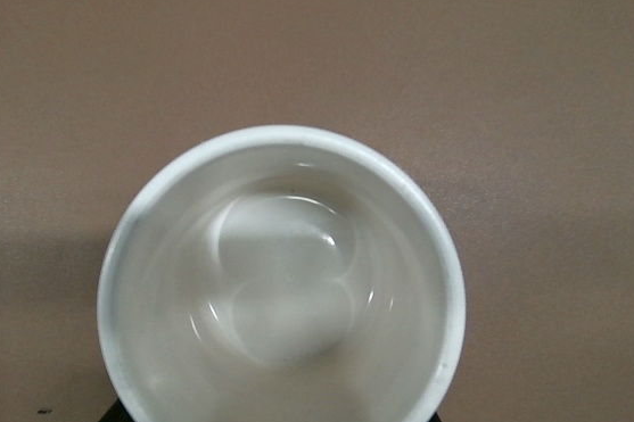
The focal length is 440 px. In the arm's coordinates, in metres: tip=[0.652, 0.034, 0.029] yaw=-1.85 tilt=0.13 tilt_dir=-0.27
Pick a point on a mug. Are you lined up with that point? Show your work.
Mug: pixel (279, 311)
Spot straight below the gripper: (275, 391)
Error right in the image ≈ 0.001 m
Error up in the image ≈ 0.026 m
Image right, in the arm's axes = (cos(yaw), sin(yaw)) = (cos(-1.85), sin(-1.85)) = (-0.276, -0.961)
Image up, in the arm's axes = (-sin(yaw), cos(yaw)) = (0.961, -0.276)
Move = error right · image right + error up · image up = 0.001 · (-0.276, -0.961) + 0.026 · (0.961, -0.276) = (0.025, -0.008) m
Target = tip + move = (0.652, 0.034) + (0.025, -0.008) = (0.677, 0.026) m
Length of the move = √(0.025² + (-0.008)²) = 0.026 m
Lined up (within 0.02 m)? 0.026 ≥ 0.02, so no
